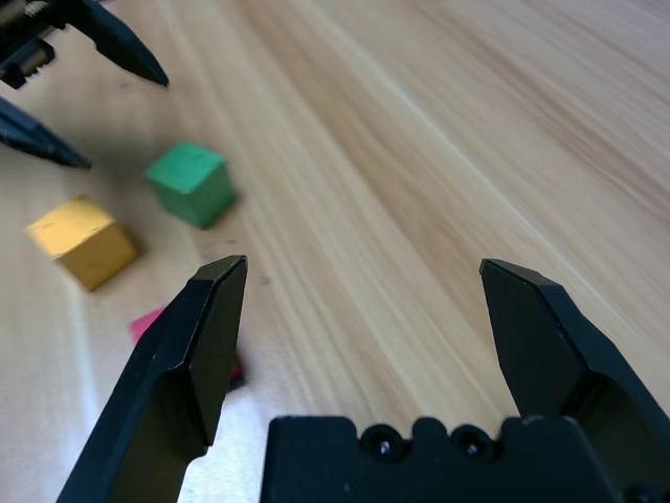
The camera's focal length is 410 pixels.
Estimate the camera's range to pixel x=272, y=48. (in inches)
It's about 17.5 inches away.
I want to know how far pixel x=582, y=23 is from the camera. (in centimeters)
Its depth is about 46.5 centimeters.
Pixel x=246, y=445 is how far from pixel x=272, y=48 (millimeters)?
393 millimeters or so.
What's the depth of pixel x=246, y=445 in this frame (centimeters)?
Maybe 21.5 centimeters.
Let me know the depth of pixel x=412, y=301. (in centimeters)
Close to 26.3 centimeters.
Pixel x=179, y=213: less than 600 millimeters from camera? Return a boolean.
true
